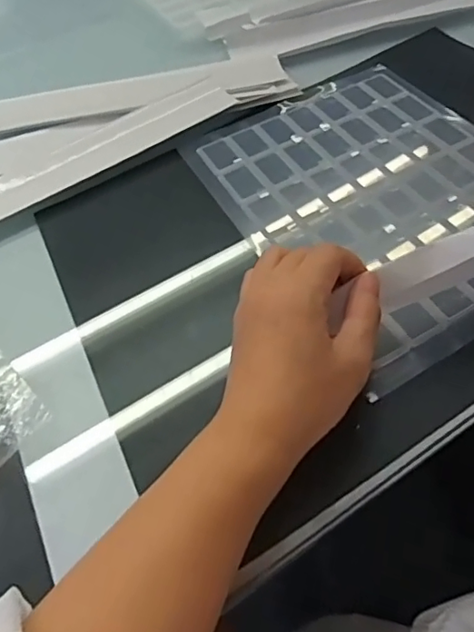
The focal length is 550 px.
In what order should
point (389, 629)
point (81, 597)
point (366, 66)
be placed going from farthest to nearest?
1. point (366, 66)
2. point (389, 629)
3. point (81, 597)

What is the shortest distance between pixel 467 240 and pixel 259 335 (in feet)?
0.523

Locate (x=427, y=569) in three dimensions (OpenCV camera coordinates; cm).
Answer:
(15.6, 19.8, 51.2)

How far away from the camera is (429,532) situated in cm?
52.6

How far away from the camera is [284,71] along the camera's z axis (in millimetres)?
553

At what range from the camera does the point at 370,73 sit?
54.1 centimetres

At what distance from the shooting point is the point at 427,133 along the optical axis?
485mm

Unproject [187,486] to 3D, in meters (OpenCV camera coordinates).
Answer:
(-0.023, 0.076, 0.284)

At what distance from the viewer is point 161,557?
0.269m

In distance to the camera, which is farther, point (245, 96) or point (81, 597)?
point (245, 96)

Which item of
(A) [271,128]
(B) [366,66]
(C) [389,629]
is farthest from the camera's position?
(B) [366,66]

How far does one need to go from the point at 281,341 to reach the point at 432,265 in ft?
0.406

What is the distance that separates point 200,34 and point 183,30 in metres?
0.020

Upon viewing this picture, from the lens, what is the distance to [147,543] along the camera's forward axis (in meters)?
0.272

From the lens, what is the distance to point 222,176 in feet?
1.544

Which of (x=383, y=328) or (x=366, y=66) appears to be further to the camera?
(x=366, y=66)

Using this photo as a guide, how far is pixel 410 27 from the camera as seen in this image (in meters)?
0.590

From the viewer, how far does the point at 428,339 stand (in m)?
0.376

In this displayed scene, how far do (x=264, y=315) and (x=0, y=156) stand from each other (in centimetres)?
34.2

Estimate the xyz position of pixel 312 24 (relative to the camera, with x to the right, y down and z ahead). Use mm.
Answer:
(89, -337, 581)

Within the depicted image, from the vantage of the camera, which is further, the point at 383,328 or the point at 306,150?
the point at 306,150

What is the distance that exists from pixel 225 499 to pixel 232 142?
12.78 inches

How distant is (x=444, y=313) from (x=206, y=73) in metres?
0.334
